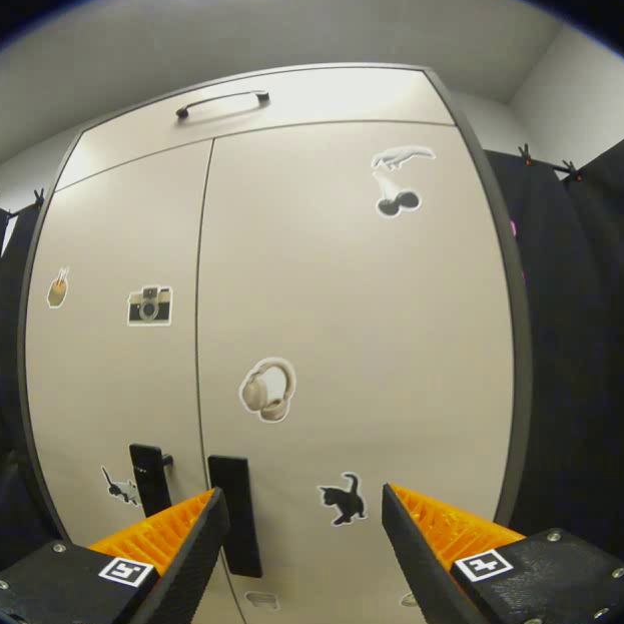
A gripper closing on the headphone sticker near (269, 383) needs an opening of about 4.4 centimetres.
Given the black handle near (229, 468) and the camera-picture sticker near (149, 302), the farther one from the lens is the camera-picture sticker.
